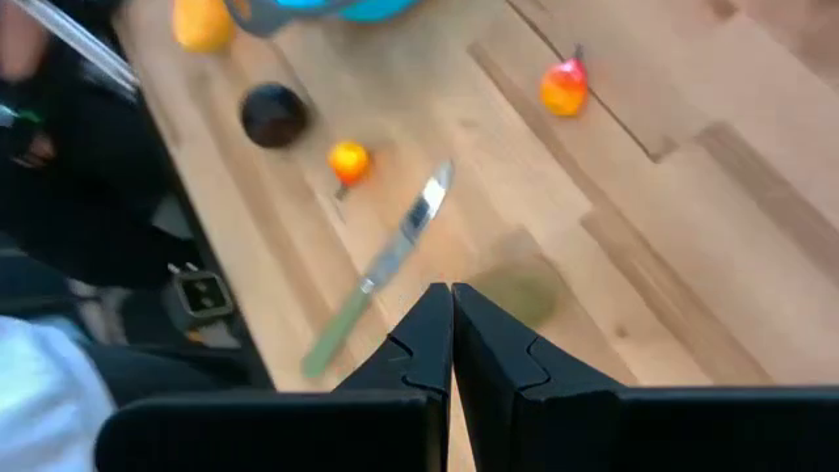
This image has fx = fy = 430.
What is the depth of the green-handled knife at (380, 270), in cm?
36.2
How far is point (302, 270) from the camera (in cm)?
39.0
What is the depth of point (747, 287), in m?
0.239
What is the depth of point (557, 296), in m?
0.286
